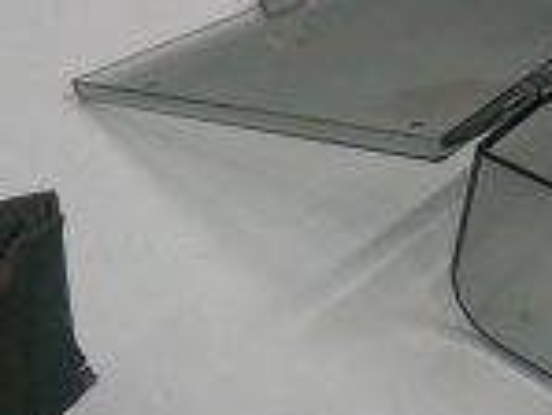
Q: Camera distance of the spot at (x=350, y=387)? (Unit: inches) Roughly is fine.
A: 6 in.
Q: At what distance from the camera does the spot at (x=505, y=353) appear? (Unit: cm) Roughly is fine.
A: 17 cm.
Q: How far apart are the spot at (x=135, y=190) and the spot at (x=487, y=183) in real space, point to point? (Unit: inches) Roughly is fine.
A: 4 in.
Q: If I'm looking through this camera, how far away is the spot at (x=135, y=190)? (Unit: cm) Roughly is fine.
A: 20 cm.
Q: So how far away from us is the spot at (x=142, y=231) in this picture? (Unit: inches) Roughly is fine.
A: 8 in.
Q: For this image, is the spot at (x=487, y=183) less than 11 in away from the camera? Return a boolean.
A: True
